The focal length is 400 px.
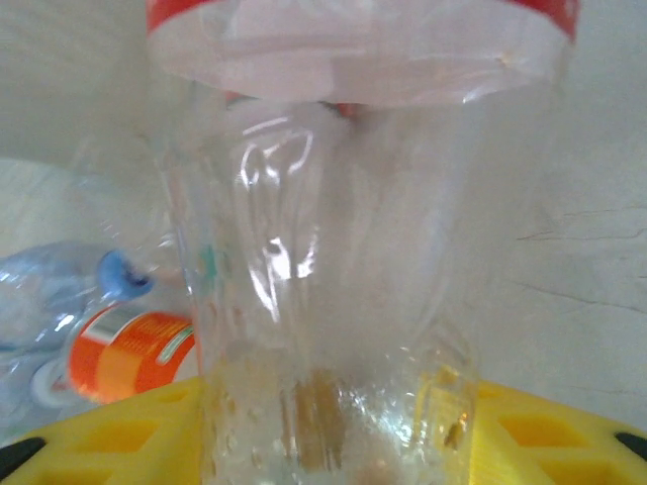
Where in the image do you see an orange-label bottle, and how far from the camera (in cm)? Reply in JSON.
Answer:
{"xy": [126, 354], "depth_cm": 19.7}

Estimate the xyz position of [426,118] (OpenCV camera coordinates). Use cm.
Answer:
(5.2, -6.0, 19.0)

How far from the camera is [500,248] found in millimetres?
170

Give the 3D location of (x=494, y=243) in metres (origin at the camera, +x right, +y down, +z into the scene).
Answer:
(0.077, 0.000, 0.172)

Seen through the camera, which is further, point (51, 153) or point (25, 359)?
point (25, 359)

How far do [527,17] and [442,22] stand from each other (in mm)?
36

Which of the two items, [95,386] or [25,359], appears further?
[25,359]

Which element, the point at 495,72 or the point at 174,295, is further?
the point at 174,295

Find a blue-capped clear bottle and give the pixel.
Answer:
(116, 278)

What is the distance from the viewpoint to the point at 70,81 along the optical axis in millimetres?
213

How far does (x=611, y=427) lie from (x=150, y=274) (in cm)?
20.4

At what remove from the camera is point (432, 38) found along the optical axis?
0.613ft

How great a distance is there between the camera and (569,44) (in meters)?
0.163

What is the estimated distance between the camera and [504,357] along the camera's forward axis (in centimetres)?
16.5

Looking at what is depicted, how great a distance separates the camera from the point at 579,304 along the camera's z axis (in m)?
0.154

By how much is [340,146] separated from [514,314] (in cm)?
10.8

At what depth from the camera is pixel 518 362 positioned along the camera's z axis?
162 millimetres

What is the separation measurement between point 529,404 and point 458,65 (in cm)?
16.2

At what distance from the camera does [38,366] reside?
275 millimetres
